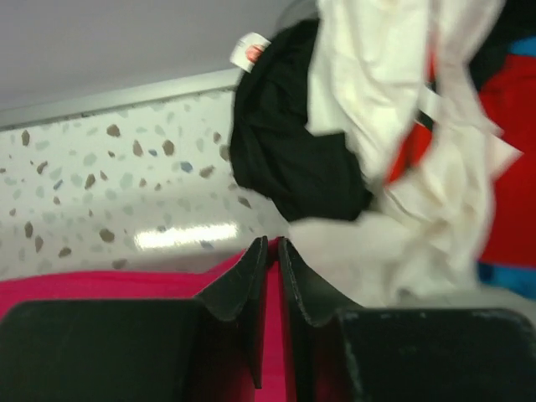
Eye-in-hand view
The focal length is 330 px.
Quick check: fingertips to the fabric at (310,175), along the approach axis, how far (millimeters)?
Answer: 95 millimeters
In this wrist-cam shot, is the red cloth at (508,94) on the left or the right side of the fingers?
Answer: right
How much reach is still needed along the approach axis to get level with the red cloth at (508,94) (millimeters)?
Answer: 160 millimeters
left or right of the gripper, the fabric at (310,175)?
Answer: right
